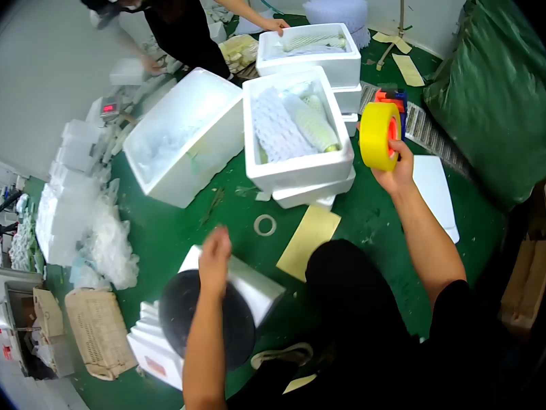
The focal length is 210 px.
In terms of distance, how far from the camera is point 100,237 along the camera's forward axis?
1.03 m

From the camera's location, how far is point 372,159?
320mm

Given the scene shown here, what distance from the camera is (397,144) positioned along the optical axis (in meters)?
0.33

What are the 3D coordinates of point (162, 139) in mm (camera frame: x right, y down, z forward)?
(-606, -362, 1009)

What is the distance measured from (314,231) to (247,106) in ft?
1.82

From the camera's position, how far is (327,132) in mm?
487

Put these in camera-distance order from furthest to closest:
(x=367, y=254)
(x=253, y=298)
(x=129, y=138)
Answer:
(x=129, y=138), (x=367, y=254), (x=253, y=298)

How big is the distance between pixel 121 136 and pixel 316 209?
1592mm

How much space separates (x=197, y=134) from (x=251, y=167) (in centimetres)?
44.6

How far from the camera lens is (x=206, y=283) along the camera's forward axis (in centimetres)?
38.2

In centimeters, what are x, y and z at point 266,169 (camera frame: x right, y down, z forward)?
(-1.6, -8.3, 49.2)

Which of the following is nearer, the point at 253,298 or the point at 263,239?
the point at 253,298

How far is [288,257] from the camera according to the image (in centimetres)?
85.5

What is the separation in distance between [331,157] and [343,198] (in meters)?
0.45

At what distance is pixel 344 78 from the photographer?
1.974ft

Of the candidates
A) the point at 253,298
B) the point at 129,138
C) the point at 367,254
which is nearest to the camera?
the point at 253,298

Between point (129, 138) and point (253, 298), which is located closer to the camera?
point (253, 298)

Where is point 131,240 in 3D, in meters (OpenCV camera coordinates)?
(-0.876, 0.219, 1.077)

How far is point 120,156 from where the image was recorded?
1.34 meters

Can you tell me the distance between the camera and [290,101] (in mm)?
548

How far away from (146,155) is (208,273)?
89.0 cm

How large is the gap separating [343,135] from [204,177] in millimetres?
718
